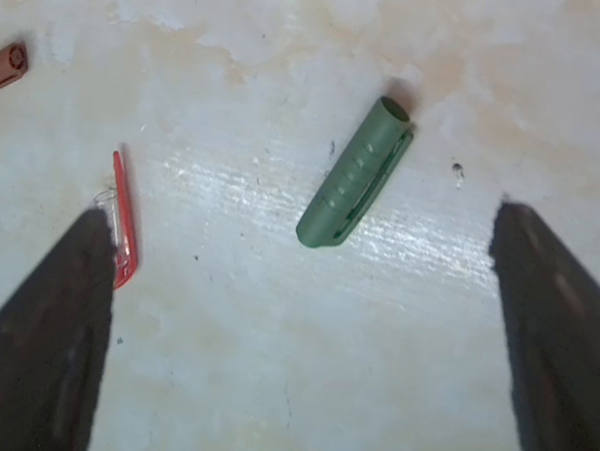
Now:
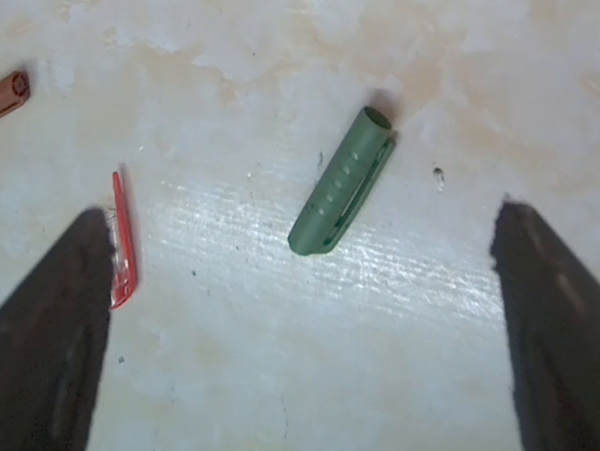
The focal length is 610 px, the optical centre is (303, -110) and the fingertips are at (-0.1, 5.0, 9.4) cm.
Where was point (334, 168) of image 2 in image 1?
[347, 160]
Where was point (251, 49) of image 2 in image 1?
[261, 31]
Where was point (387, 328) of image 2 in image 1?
[397, 324]
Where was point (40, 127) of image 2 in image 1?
[38, 102]
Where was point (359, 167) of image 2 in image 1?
[373, 160]
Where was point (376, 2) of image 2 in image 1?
out of view
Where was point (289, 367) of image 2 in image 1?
[293, 358]
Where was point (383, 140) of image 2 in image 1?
[400, 133]
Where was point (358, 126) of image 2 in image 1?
[373, 117]
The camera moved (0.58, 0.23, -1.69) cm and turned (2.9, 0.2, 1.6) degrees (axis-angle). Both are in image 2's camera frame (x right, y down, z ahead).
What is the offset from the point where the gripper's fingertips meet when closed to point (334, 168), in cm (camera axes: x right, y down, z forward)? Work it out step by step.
In image 1: (347, 160)
Lens distortion: small
With the camera's turn undone = (347, 160) rotated by (-2.9, -0.2, -1.6) degrees = (354, 196)
Parallax in y = 196 − 168 = 28 px
Pixels from centre = 196 − (-110) = 306 px
Depth = (focal length × move down − pixels from centre × move ahead) ÷ parallax = (610 × 0.23 − 306 × (-1.69)) ÷ 28 = (140.3 − (-517.14)) ÷ 28 = 657.44 ÷ 28 = 23.5 cm
Right of the camera ≈ 1.2 cm
Down from the camera ≈ 10.0 cm
Offset = (right, down, depth) − fingertips = (1.2, 10.0, 23.5) − (-0.1, 5.0, 9.4) = (1.3, 5.0, 14.1) cm
Between the fingers? no
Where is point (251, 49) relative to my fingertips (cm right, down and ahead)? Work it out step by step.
In image 1: (261, 31)
Lens distortion: small, but non-square pixels can throw off triangulation
Estimated depth ≈ 25.1 cm
Right of the camera ≈ -2.1 cm
Down from the camera ≈ 6.1 cm
Offset = (right, down, depth) − fingertips = (-2.1, 6.1, 25.1) − (-0.1, 5.0, 9.4) = (-2.0, 1.1, 15.7) cm
Between the fingers? no
